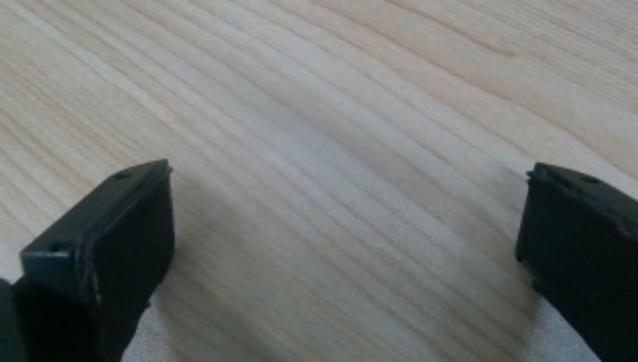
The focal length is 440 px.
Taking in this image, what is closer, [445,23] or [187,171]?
[187,171]

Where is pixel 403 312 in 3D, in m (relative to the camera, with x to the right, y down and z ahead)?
(0.020, 0.031, 0.106)

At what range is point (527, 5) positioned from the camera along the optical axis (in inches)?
5.89

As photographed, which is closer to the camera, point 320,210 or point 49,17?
point 320,210

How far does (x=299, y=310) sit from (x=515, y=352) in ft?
0.164

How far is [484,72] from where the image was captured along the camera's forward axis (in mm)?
137

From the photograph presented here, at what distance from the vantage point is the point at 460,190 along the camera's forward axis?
0.393 feet

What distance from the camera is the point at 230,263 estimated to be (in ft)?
0.358

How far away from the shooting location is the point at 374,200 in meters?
0.118

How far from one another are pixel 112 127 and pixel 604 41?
0.508 ft

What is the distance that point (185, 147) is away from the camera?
0.122m

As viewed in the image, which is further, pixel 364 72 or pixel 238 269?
pixel 364 72

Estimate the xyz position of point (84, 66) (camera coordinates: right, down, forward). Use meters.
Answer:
(-0.073, -0.036, 0.133)

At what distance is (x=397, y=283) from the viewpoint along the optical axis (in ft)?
0.357

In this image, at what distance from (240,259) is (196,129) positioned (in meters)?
0.041

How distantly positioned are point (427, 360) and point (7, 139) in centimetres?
12.6

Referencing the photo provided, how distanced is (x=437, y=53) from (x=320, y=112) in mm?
44

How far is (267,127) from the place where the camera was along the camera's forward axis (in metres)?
0.126

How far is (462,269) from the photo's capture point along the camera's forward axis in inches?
4.36

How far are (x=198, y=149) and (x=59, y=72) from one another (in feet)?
0.175

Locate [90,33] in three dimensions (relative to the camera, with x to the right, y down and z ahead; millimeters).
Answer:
(-74, -48, 139)
